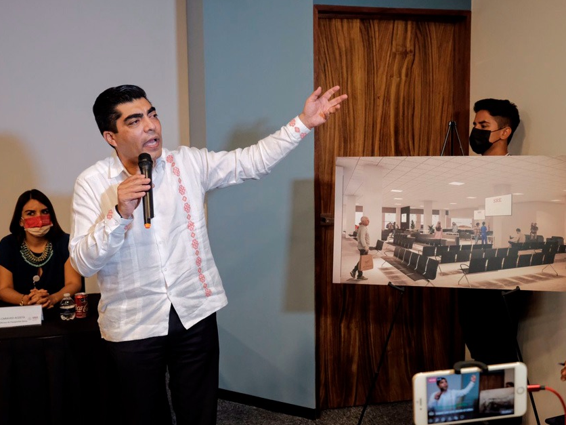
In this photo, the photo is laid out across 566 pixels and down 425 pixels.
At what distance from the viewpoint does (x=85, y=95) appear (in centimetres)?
319

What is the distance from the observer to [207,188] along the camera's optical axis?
1.96 metres

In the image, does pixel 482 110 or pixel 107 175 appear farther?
pixel 482 110

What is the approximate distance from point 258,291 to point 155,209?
3.97 ft

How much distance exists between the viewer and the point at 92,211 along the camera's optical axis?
5.58 feet

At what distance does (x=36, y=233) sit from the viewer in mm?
2651

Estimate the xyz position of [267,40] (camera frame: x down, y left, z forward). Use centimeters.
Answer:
(-92, 8, 268)

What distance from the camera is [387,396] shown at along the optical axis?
9.55 ft

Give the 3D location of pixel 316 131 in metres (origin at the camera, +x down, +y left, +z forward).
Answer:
(-0.45, -0.18, 2.73)

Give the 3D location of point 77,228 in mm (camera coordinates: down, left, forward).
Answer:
(52, 688, 1685)

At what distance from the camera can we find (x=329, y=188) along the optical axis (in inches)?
109

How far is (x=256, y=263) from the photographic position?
110 inches

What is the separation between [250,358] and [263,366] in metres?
0.09

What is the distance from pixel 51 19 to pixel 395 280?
263cm

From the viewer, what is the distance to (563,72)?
209cm

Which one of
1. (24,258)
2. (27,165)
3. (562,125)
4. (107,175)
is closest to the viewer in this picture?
(107,175)

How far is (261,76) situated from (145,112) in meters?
1.11

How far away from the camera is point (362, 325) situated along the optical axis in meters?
2.85

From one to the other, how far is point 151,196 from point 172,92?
1913 mm

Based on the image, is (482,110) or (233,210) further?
(233,210)

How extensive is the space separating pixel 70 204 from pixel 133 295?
1.77 m

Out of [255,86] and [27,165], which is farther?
[27,165]

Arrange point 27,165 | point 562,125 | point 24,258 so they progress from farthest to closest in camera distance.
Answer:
point 27,165, point 24,258, point 562,125
